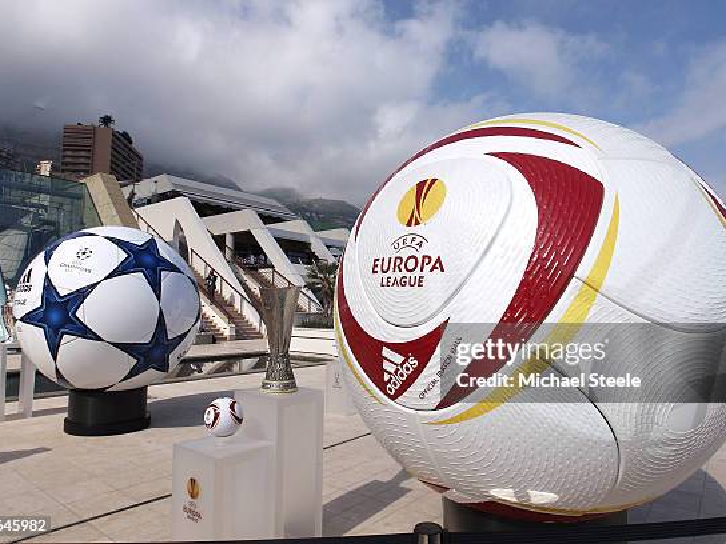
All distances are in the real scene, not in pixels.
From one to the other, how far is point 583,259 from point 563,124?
1139mm

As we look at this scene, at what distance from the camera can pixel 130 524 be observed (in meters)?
4.76

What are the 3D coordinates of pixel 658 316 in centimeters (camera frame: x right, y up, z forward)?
(162, -25, 298)

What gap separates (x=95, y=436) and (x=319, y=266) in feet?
85.1

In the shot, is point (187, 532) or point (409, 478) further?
point (409, 478)

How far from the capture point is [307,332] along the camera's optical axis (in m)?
21.4

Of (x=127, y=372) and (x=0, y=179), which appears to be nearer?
(x=127, y=372)

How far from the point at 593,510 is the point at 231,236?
38047 millimetres

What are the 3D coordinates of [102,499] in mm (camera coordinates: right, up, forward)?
(-2549, -2224, 5359)

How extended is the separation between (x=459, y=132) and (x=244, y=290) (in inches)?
1095

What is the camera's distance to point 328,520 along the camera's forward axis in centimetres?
498

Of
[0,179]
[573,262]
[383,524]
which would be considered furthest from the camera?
[0,179]

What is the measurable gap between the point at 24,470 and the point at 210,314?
848 inches

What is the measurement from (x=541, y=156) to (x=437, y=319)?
3.99 feet

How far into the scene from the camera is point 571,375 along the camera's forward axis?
2.98m

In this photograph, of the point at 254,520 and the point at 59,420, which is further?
the point at 59,420

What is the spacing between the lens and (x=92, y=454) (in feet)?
22.7

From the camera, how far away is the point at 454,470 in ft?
11.1

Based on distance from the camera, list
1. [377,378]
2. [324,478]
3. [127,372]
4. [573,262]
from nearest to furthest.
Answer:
[573,262]
[377,378]
[324,478]
[127,372]

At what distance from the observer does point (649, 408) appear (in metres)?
3.01

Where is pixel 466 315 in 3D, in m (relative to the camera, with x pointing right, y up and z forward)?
(0.59, -0.25, 3.12)

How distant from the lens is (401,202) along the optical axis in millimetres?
3631

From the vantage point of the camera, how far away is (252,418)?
14.9 feet
